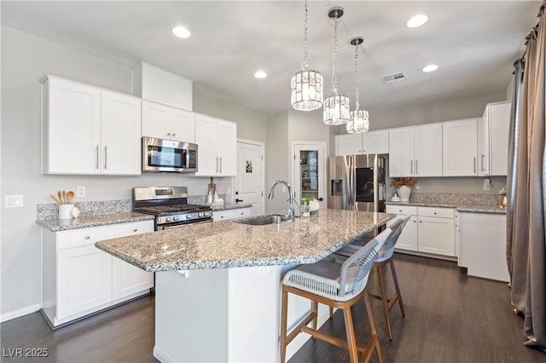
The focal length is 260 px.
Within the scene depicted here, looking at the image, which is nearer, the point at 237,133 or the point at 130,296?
the point at 130,296

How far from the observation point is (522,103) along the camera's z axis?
8.15 ft

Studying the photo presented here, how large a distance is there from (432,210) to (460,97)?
202cm

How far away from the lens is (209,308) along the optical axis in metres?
1.47

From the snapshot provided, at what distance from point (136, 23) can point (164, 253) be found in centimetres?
223

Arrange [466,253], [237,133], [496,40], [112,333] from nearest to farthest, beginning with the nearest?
[112,333]
[496,40]
[466,253]
[237,133]

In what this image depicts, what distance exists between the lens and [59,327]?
224 centimetres

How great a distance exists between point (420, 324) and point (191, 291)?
2.03m

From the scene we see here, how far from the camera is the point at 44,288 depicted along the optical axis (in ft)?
8.26

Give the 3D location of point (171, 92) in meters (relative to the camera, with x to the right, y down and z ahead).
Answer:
(-1.36, -1.19, 3.46)

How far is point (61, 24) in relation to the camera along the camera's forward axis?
2391 mm

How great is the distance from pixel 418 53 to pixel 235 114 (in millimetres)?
2998

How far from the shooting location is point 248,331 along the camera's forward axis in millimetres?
1510

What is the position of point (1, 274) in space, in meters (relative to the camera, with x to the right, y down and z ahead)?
(-2.52, 0.86, 2.40)

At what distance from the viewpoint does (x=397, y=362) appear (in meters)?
1.82

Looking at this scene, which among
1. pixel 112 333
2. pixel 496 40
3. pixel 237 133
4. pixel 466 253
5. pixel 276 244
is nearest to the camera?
pixel 276 244

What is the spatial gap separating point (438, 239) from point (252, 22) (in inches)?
161

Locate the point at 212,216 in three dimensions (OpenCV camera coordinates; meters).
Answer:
(-0.82, 0.46, 3.46)

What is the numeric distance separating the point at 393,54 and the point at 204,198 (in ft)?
10.7

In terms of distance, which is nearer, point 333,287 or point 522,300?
point 333,287

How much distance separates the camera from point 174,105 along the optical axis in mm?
3502

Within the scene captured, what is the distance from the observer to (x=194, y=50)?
286 centimetres

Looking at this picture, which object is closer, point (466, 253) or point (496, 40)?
point (496, 40)
